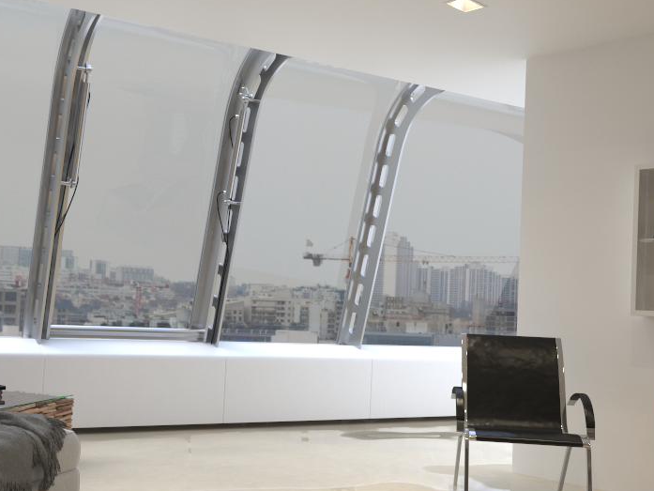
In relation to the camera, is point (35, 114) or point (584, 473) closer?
point (584, 473)

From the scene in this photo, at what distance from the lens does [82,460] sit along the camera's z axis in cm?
541

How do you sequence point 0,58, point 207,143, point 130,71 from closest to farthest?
point 0,58, point 130,71, point 207,143

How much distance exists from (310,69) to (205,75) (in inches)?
36.0

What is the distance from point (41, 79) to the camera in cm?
636

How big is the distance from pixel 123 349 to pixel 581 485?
3.67m

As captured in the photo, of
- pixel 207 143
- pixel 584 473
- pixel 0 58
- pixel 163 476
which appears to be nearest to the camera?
pixel 163 476

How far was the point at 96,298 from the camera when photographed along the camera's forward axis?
699 centimetres

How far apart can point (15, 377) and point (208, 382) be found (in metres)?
1.60

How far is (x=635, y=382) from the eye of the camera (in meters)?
5.21

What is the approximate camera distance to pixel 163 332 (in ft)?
23.6

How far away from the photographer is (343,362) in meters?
7.78

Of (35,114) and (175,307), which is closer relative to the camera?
(35,114)

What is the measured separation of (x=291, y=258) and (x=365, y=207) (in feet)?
2.99

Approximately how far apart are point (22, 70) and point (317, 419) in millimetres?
3886

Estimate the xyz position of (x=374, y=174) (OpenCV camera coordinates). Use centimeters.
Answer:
(46, -68, 807)

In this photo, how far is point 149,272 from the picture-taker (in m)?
7.18

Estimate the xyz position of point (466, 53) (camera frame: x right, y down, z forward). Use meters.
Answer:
(0.98, -1.34, 5.92)

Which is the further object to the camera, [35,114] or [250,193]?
[250,193]

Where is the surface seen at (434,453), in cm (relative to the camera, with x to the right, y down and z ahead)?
(83, 160, 637)

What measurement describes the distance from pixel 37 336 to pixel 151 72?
2299 mm

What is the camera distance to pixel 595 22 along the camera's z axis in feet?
17.1

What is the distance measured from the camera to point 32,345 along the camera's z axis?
6.44 m
